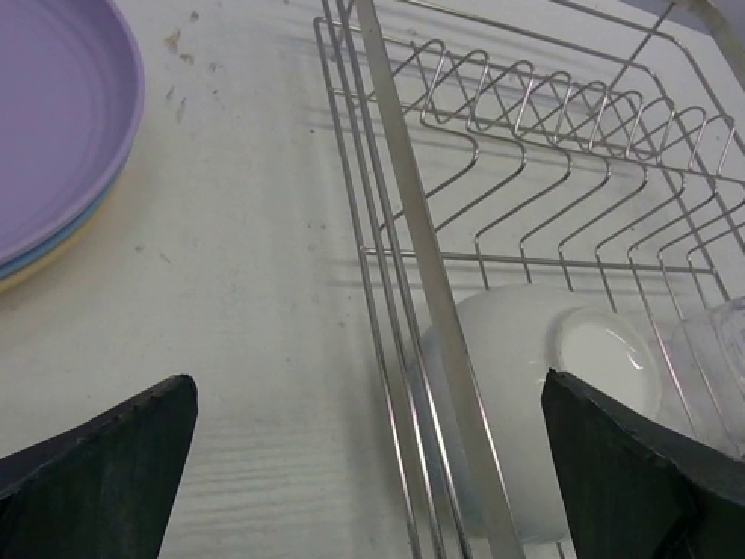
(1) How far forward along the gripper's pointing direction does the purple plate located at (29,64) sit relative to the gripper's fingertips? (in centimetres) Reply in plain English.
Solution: Moving straight along its axis, the tool tip reaches the level of the purple plate located at (29,64) after 16.4 centimetres.
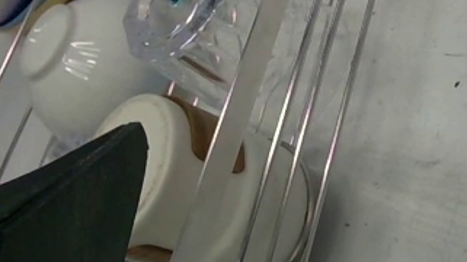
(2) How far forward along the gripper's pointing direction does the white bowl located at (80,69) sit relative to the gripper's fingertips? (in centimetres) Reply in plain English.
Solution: Moving straight along its axis, the tool tip reaches the level of the white bowl located at (80,69) after 14.0 centimetres.
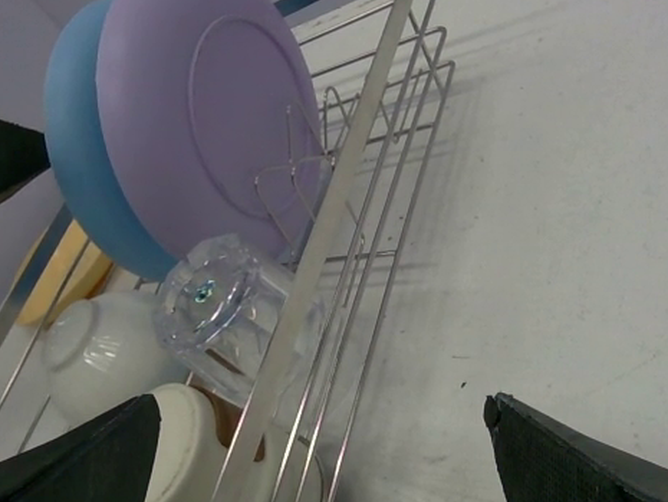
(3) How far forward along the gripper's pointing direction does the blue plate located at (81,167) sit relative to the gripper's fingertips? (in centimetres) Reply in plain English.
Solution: Moving straight along its axis, the tool tip reaches the level of the blue plate located at (81,167) after 19.2 centimetres.
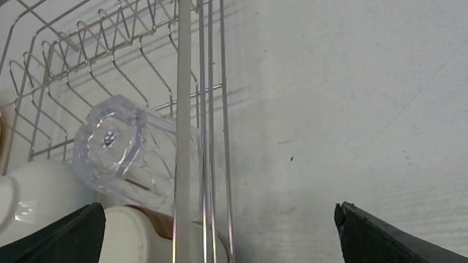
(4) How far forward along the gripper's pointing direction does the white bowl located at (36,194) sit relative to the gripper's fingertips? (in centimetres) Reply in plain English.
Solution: Moving straight along its axis, the tool tip reaches the level of the white bowl located at (36,194) after 11.9 centimetres.
